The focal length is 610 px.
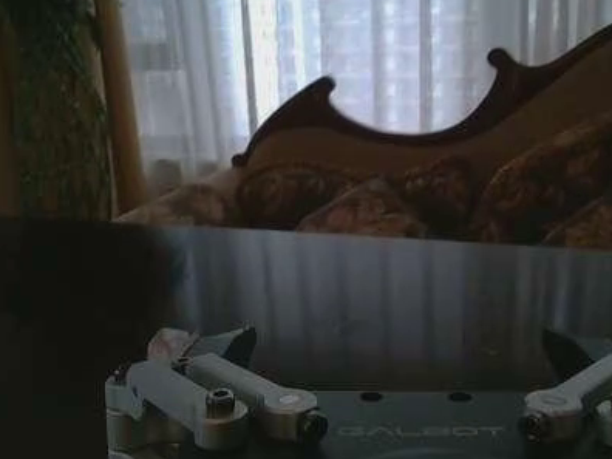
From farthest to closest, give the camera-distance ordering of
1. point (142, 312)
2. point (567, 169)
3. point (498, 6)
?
point (498, 6) → point (567, 169) → point (142, 312)

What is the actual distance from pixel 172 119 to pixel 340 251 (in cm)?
231.6

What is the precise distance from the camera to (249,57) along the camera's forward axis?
101.78 inches

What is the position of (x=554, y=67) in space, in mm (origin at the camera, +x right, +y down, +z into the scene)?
(716, -470, 1664)

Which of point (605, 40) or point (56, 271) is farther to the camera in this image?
point (605, 40)

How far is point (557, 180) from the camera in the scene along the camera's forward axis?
58.60 inches

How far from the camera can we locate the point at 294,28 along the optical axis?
2.480 m

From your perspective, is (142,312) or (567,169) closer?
(142,312)

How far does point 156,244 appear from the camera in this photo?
71.9 cm

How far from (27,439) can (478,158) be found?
1.478 meters

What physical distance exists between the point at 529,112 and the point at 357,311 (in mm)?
1397

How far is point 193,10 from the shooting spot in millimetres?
2613

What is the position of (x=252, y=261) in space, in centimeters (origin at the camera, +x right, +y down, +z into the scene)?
(-5.4, 3.3, 64.3)

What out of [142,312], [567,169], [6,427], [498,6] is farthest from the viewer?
[498,6]

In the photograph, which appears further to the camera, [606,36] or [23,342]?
[606,36]

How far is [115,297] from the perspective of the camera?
57.9 centimetres

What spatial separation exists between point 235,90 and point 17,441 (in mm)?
2392

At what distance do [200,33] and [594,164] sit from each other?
5.922 ft

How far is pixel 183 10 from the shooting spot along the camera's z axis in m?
2.632

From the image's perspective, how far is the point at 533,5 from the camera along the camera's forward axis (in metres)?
2.150

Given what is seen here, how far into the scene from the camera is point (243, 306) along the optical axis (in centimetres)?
54.3

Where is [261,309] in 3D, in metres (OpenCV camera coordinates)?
(-0.037, 0.069, 0.537)

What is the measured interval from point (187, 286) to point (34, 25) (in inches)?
70.35
